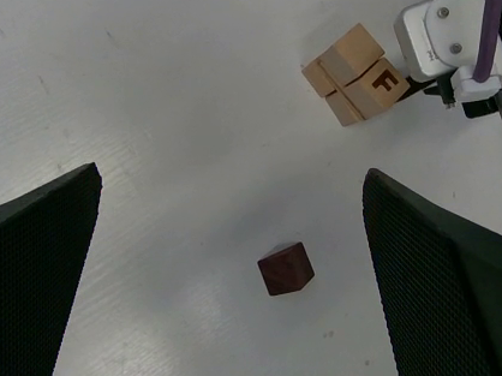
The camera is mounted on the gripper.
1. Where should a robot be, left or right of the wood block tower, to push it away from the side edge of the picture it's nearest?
right
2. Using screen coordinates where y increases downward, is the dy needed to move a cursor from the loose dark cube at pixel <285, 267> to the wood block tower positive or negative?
negative
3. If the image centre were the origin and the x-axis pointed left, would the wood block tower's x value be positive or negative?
negative
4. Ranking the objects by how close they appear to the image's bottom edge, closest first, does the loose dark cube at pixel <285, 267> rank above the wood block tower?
yes
